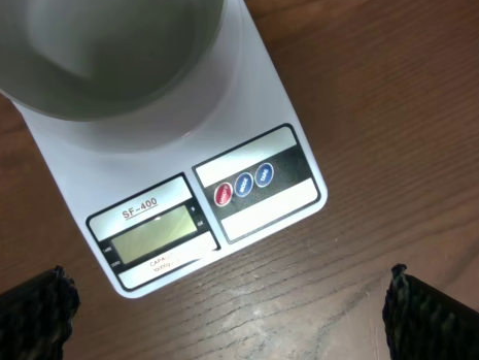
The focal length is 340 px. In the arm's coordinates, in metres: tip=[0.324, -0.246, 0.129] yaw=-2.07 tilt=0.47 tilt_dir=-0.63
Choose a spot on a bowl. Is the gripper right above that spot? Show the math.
Bowl: pixel (87, 51)
Where the gripper would land: (219, 229)
Error right in the picture ~ -0.075 m
Error up in the picture ~ 0.102 m
Picture right, in the arm's axes = (cos(yaw), sin(yaw)) = (cos(-2.07), sin(-2.07)) = (-0.479, -0.878)
Picture up, in the arm's axes = (-sin(yaw), cos(yaw)) = (0.878, -0.479)
Move = error right * picture right + error up * picture up = -0.075 * (-0.479, -0.878) + 0.102 * (0.878, -0.479) = (0.125, 0.017) m
Target = tip + move = (0.324, -0.246) + (0.125, 0.017) = (0.449, -0.229) m
Distance to move = sqrt(0.125**2 + 0.017**2) = 0.126 m
Lined up (within 0.02 m)? 0.126 >= 0.02, so no
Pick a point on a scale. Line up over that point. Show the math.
Scale: pixel (255, 102)
Where the gripper would land: (219, 229)
Error right in the picture ~ 0.022 m
Error up in the picture ~ 0.079 m
Picture right, in the arm's axes = (cos(yaw), sin(yaw)) = (cos(-2.07), sin(-2.07)) = (-0.479, -0.878)
Picture up, in the arm's axes = (-sin(yaw), cos(yaw)) = (0.878, -0.479)
Move = error right * picture right + error up * picture up = 0.022 * (-0.479, -0.878) + 0.079 * (0.878, -0.479) = (0.059, -0.057) m
Target = tip + move = (0.324, -0.246) + (0.059, -0.057) = (0.383, -0.303) m
Distance to move = sqrt(0.059**2 + (-0.057)**2) = 0.082 m
Lined up to begin with (within 0.02 m)? 0.082 >= 0.02, so no
